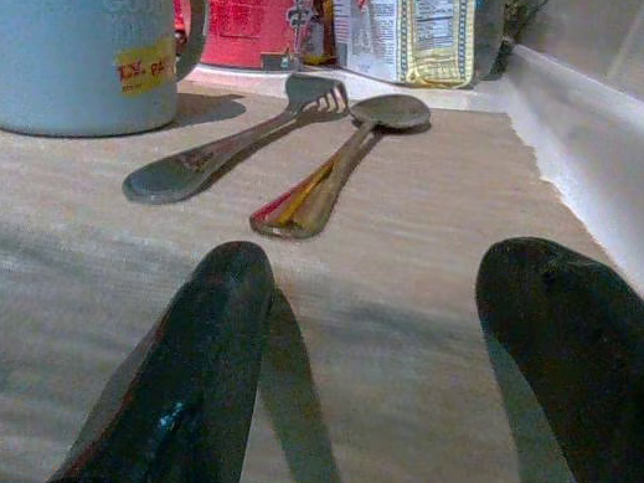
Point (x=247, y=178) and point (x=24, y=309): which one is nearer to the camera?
point (x=24, y=309)
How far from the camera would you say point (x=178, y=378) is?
about 6.4 cm
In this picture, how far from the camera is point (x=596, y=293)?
about 7.2 cm
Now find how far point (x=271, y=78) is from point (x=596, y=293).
about 36.7 cm
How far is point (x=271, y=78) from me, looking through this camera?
about 40.3 cm
